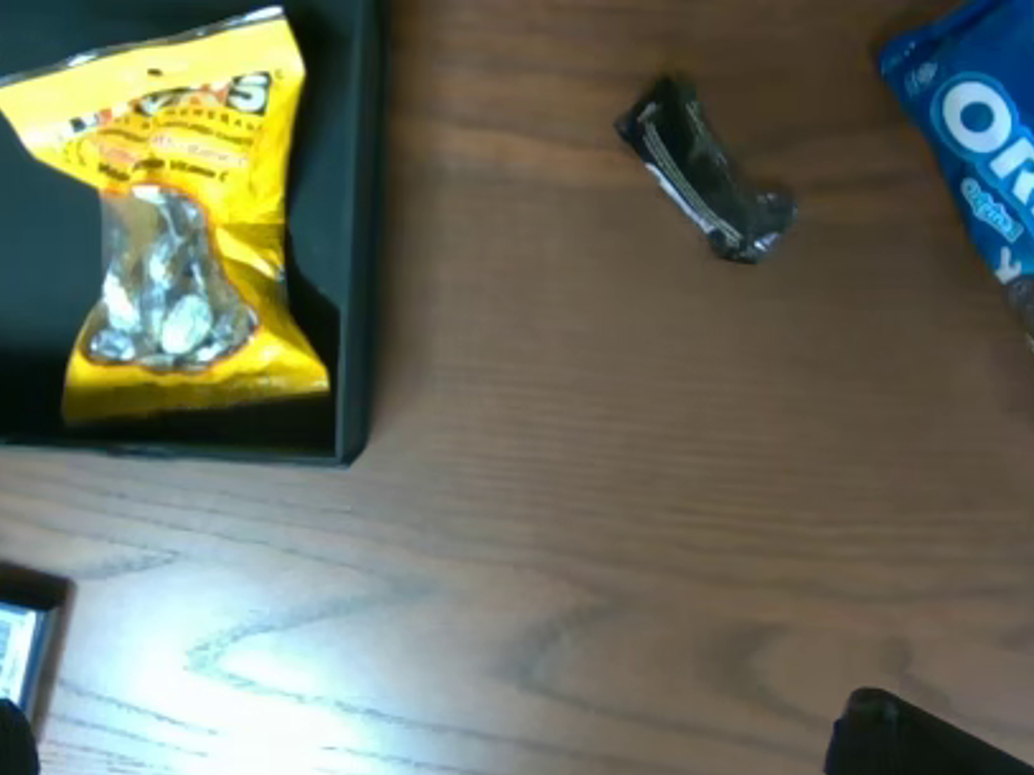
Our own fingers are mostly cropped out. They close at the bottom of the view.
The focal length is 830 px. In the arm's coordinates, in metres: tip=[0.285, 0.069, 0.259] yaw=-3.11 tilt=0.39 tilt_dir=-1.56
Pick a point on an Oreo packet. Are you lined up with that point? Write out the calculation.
Oreo packet: pixel (966, 67)
Spot straight below the gripper: (424, 509)
Gap right in the image: about 0.211 m
Gap up in the image: about 0.176 m
Image right, in the arm's axes = (cos(yaw), sin(yaw)) = (cos(-3.11), sin(-3.11)) = (-1.000, -0.032)
Image up, in the arm's axes = (-sin(yaw), cos(yaw)) = (0.032, -1.000)
Move = gap right * image right + gap up * image up = 0.211 * (-1.000, -0.032) + 0.176 * (0.032, -1.000) = (-0.205, -0.183) m
Target = tip + move = (0.285, 0.069) + (-0.205, -0.183) = (0.080, -0.114) m
Distance to move = sqrt((-0.205)^2 + (-0.183)^2) = 0.275 m
Lined up (within 0.02 m)? 0.275 >= 0.02, so no
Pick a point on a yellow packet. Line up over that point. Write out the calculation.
Yellow packet: pixel (158, 118)
Spot straight below the gripper: (424, 509)
Gap right in the image: about -0.098 m
Gap up in the image: about 0.151 m
Image right, in the arm's axes = (cos(yaw), sin(yaw)) = (cos(-3.11), sin(-3.11)) = (-1.000, -0.032)
Image up, in the arm's axes = (-sin(yaw), cos(yaw)) = (0.032, -1.000)
Move = gap right * image right + gap up * image up = -0.098 * (-1.000, -0.032) + 0.151 * (0.032, -1.000) = (0.103, -0.148) m
Target = tip + move = (0.285, 0.069) + (0.103, -0.148) = (0.388, -0.079) m
Distance to move = sqrt(0.103^2 + (-0.148)^2) = 0.180 m
Already lined up (within 0.02 m)? 0.180 >= 0.02, so no
